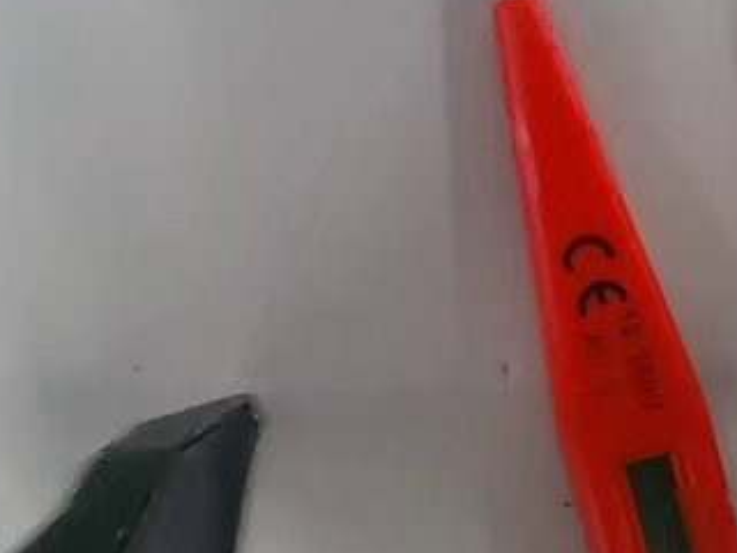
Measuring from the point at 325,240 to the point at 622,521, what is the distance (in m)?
0.044

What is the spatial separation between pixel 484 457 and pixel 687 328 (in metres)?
0.027

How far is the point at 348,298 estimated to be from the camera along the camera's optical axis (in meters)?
0.100

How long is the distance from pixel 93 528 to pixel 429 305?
0.043m

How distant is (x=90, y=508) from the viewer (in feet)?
0.245

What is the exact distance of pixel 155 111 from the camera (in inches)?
3.94

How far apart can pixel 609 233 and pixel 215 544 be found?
0.166 ft

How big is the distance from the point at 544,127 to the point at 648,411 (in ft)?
0.103

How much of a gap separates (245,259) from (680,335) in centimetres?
4.7

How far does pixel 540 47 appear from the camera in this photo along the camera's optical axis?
9.6 cm

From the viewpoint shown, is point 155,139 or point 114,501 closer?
point 114,501

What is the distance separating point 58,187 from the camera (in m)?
0.101

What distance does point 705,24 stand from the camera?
0.322 feet

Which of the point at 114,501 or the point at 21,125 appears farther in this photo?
the point at 21,125

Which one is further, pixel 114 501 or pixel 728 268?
pixel 728 268

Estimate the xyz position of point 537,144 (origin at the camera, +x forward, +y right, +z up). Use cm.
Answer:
(9.5, 1.8, 1.4)

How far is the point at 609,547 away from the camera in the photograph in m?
0.092

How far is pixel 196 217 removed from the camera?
0.330 ft

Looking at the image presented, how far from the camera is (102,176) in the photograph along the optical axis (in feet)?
0.330

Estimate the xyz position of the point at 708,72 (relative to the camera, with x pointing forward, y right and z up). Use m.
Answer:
(0.098, 0.037, 0.022)

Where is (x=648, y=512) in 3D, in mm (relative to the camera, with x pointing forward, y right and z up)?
(92, 30, -25)
